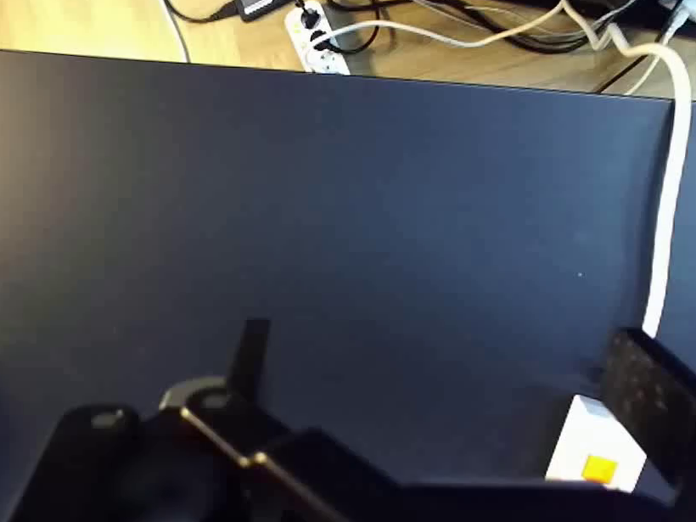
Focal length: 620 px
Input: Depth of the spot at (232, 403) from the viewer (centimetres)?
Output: 11.3 centimeters
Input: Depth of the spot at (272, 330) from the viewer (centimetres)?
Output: 52.6 centimeters
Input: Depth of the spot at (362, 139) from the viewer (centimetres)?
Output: 48.8 centimeters
